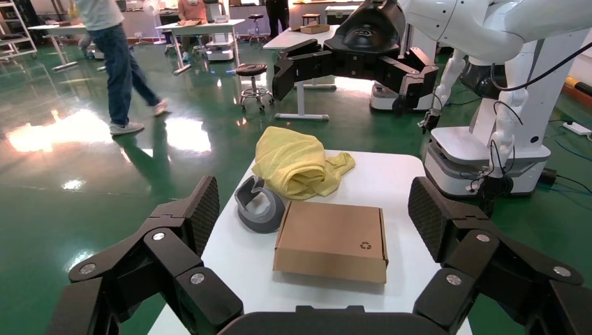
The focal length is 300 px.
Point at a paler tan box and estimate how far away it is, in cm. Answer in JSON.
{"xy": [332, 236], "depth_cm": 68.1}
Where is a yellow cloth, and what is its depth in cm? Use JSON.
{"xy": [297, 163], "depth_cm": 94.0}
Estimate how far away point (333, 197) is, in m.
0.893
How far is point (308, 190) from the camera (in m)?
0.933
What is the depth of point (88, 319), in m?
0.074
